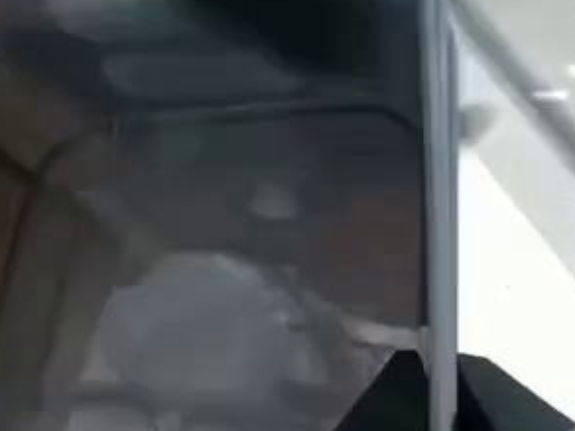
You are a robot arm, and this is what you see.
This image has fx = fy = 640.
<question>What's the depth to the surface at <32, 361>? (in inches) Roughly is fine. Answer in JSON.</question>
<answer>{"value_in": 8}</answer>
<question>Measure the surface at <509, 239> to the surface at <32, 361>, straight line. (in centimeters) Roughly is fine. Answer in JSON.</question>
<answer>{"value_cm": 23}</answer>
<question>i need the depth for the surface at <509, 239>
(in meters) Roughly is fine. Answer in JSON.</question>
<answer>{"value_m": 0.33}</answer>
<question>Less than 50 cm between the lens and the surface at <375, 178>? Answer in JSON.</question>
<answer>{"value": true}</answer>
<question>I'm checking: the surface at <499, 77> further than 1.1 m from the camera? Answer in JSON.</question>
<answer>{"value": true}</answer>
